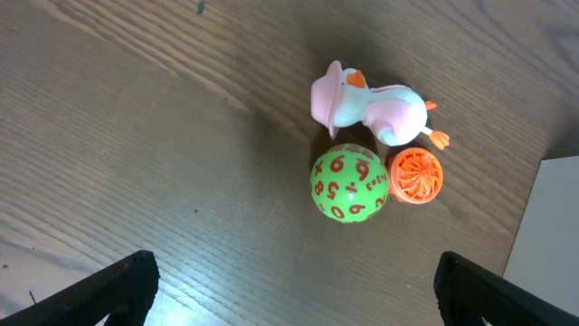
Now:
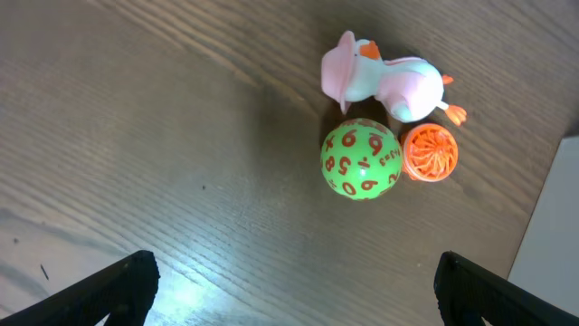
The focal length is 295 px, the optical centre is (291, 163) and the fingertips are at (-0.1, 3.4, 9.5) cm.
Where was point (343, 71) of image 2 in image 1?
[331, 99]
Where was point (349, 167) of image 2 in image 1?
[337, 192]
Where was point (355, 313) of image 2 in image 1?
out of view
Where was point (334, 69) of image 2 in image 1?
[322, 97]
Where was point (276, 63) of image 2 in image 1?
[267, 90]
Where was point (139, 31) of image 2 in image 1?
[135, 59]
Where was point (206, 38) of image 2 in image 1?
[200, 66]
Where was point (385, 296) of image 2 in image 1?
[376, 318]
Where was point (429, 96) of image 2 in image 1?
[413, 122]
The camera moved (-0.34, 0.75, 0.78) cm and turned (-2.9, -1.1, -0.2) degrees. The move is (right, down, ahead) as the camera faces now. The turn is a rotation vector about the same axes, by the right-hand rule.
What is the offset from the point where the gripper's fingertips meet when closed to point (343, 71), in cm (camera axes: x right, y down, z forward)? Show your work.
Match in image 1: (331, 99)
Lens distortion: small
Without the rotation = (331, 99) rotated by (2.9, 1.1, 0.2) degrees = (338, 83)
Disparity in y = 83 - 71 = 12 px
Pixels from centre = 83 - 163 = -80 px
Depth = (focal length * move down - pixels from centre * move ahead) / disparity = (295 * 0.75 - (-80) * 0.78) / 12 = (221.25 - (-62.4)) / 12 = 283.65 / 12 = 23.6 cm
Right of the camera = (x - centre x) * depth / focal length = (343 - 291) * 23.6 / 295 = 4.2 cm
Down from the camera = (y - centre y) * depth / focal length = (71 - 163) * 23.6 / 295 = -7.4 cm
From the fingertips = (right, down, depth) - fingertips = (4.2, -7.4, 23.6) - (-0.1, 3.4, 9.5) = (4.3, -10.8, 14.1) cm
Between the fingers? no
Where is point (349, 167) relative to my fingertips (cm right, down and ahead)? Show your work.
Match in image 1: (337, 192)
Lens distortion: small
Without the rotation = (337, 192) rotated by (2.9, 1.1, 0.2) degrees = (343, 177)
Disparity in y = 177 - 167 = 10 px
Pixels from centre = 177 - 163 = 14 px
Depth = (focal length * move down - pixels from centre * move ahead) / disparity = (295 * 0.75 - 14 * 0.78) / 10 = (221.25 - 10.92) / 10 = 210.33 / 10 = 21.0 cm
Right of the camera = (x - centre x) * depth / focal length = (349 - 291) * 21.0 / 295 = 4.1 cm
Down from the camera = (y - centre y) * depth / focal length = (167 - 163) * 21.0 / 295 = 0.3 cm
From the fingertips = (right, down, depth) - fingertips = (4.1, 0.3, 21.0) - (-0.1, 3.4, 9.5) = (4.2, -3.1, 11.5) cm
Between the fingers? no
